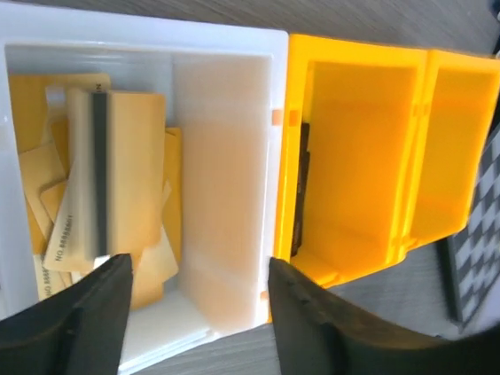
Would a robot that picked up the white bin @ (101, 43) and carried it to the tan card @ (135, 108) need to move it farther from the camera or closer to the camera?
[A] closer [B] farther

B

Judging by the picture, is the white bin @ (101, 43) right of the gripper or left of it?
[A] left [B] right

A

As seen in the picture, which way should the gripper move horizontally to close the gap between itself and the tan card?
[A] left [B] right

A

